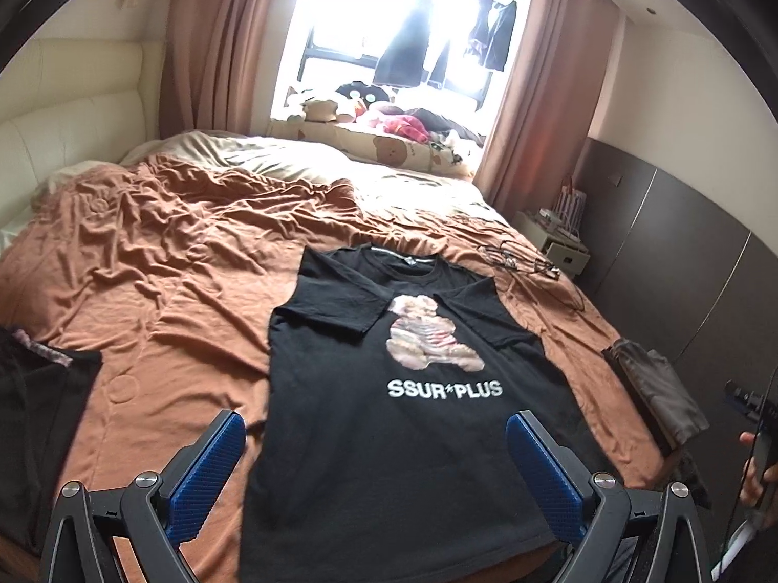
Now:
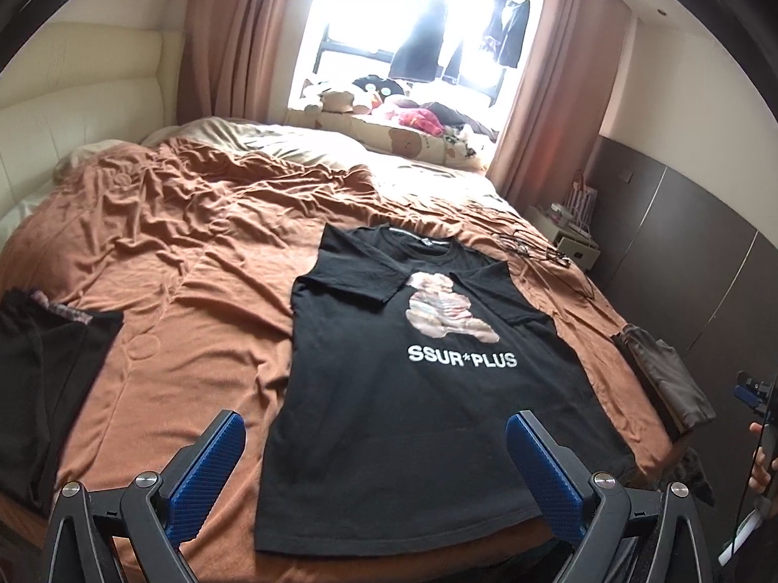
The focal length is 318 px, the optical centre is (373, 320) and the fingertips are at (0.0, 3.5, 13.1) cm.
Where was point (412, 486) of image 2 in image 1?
[391, 529]
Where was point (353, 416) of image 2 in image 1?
[331, 460]
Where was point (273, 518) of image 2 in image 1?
[255, 565]
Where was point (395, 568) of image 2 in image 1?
out of view
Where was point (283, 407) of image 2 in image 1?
[261, 454]
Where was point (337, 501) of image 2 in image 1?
[316, 547]
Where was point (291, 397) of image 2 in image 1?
[268, 443]
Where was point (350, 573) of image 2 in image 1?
out of view
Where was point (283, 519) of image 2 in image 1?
[265, 566]
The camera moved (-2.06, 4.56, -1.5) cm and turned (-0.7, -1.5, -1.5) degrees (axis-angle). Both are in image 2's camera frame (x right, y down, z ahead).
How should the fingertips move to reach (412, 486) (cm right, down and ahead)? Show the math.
Same point in image 1: (391, 529)
Lens distortion: too large to triangulate
Depth ≈ 30.4 cm
Right of the camera ≈ 4.2 cm
Down from the camera ≈ 17.7 cm
From the fingertips = (right, down, depth) - fingertips = (4.2, 17.7, 30.4) - (0.0, 3.5, 13.1) = (4.2, 14.2, 17.3) cm
Would the fingertips close on that exact spot? no
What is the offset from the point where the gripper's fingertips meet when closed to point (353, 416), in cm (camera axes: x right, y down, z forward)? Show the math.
Same point in image 1: (331, 460)
Lens distortion: too large to triangulate
Depth ≈ 35.9 cm
Right of the camera ≈ -2.3 cm
Down from the camera ≈ 11.1 cm
From the fingertips = (right, down, depth) - fingertips = (-2.3, 11.1, 35.9) - (0.0, 3.5, 13.1) = (-2.3, 7.6, 22.8) cm
Would the fingertips close on that exact spot? no
